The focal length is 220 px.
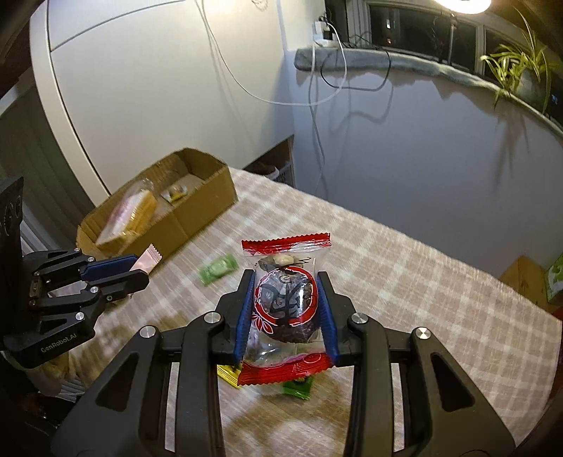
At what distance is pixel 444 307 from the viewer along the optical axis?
0.173 metres

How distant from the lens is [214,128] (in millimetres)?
498

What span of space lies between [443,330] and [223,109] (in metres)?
0.613

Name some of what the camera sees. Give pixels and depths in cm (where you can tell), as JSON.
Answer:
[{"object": "red-edged clear packet", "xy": [284, 305]}, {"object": "small green sachet", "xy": [216, 270], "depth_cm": 24.2}]

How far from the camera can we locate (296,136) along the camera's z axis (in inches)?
30.64

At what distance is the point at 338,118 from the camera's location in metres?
0.617

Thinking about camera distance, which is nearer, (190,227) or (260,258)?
(260,258)

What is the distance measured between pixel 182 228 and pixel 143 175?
0.173 meters

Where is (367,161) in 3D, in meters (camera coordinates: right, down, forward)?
(0.275, -0.199, 0.654)

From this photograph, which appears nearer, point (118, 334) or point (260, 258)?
point (260, 258)

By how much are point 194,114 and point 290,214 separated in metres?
0.355

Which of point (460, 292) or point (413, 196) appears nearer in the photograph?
point (460, 292)

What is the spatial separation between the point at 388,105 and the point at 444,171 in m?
0.246

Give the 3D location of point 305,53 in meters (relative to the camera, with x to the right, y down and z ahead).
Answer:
(0.068, -0.509, 0.503)

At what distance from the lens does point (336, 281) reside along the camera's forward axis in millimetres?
221

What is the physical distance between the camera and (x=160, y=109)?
0.360 metres

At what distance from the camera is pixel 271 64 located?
53.4 cm

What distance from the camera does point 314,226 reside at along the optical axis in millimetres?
277
